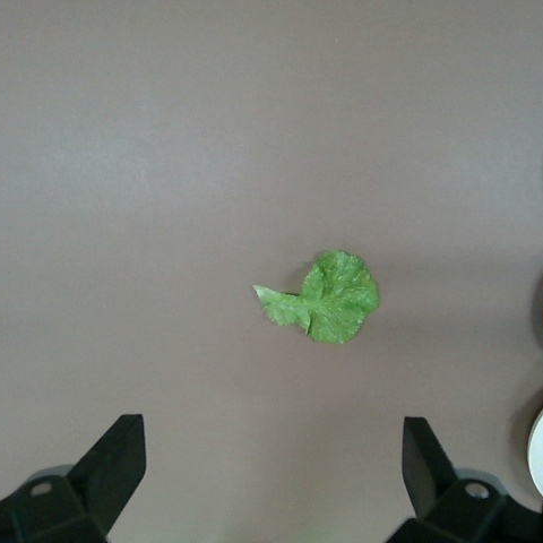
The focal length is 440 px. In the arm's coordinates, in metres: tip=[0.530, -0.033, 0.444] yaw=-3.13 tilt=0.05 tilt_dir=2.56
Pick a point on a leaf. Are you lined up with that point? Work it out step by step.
Leaf: at (336, 299)
Where the gripper would land: (279, 283)
Offset right in the image: about 0.077 m
Offset up in the image: about -0.022 m
Image right, in the arm's axes = (cos(yaw), sin(yaw)) = (cos(-3.13), sin(-3.13)) = (-1.000, -0.012)
Image up, in the arm's axes = (-sin(yaw), cos(yaw)) = (0.012, -1.000)
Move = offset right * image right + offset up * image up = 0.077 * (-1.000, -0.012) + (-0.022) * (0.012, -1.000) = (-0.077, 0.021) m
Target = tip + move = (0.530, -0.033) + (-0.077, 0.021) = (0.453, -0.012) m
Length of the move = sqrt((-0.077)^2 + 0.021^2) = 0.080 m
Lined up (within 0.02 m)? 0.080 >= 0.02, so no
